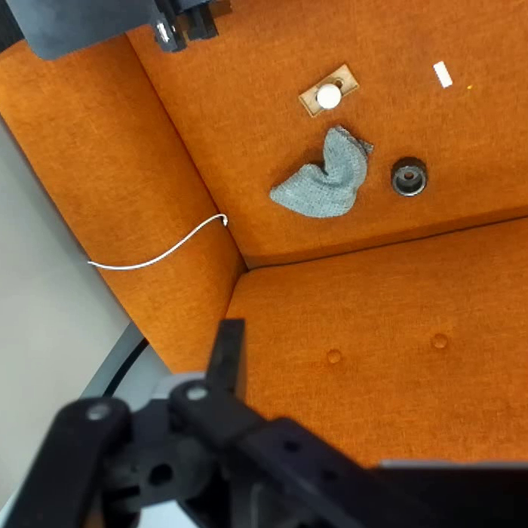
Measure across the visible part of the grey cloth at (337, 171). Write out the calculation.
Actual span ~ 16.6 cm
Edge pixels: (298, 212), (366, 142)
Span in the image = sqrt((366 - 298)**2 + (212 - 142)**2) = 98 px
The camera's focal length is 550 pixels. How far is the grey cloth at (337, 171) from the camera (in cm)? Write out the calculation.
Depth = focal length * actual span / span in the image = 550 * 16.6 / 98 = 93.2 cm
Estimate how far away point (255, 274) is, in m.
1.12
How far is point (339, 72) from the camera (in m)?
0.88
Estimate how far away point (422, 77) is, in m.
0.86
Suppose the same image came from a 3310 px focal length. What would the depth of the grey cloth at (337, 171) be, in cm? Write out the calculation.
Depth = focal length * actual span / span in the image = 3310 * 16.6 / 98 = 560.7 cm
